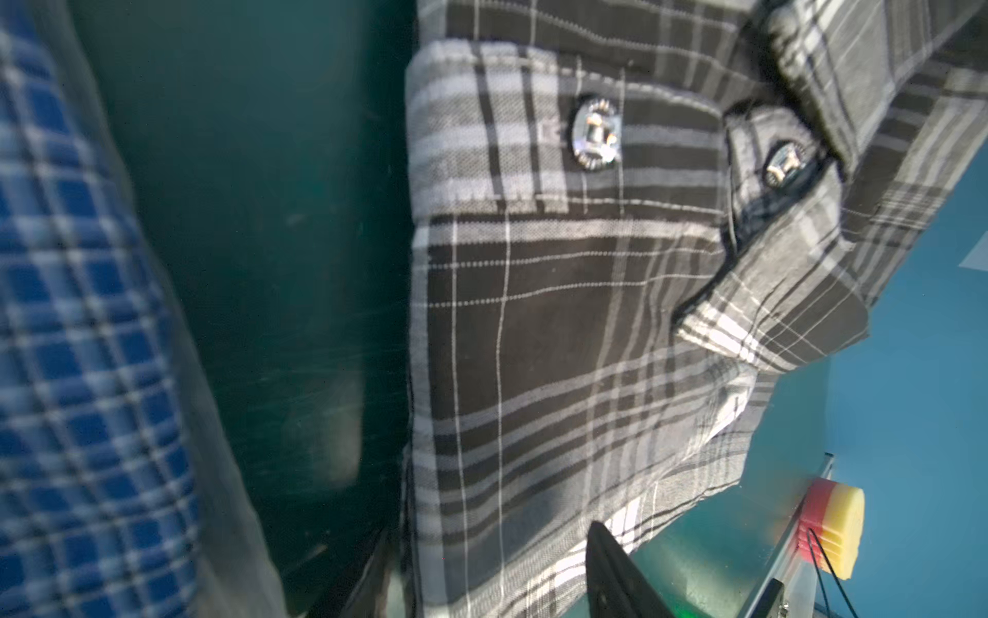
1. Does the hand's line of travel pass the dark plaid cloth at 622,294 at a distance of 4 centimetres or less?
no
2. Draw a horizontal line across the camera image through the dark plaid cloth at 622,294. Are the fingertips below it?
yes
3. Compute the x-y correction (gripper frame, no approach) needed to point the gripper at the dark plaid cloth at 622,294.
right 3.8 centimetres, then up 4.7 centimetres
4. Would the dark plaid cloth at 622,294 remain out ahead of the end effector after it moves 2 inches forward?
no
